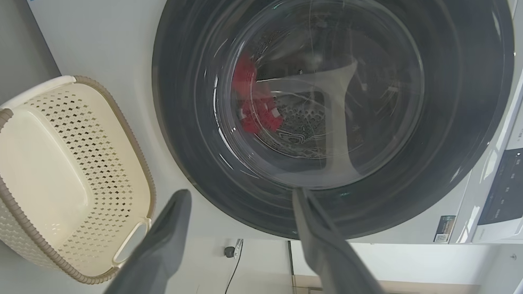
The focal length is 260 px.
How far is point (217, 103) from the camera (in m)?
0.428
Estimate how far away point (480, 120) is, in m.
0.323
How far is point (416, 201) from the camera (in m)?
0.385
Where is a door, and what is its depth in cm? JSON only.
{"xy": [455, 123], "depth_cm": 34.3}
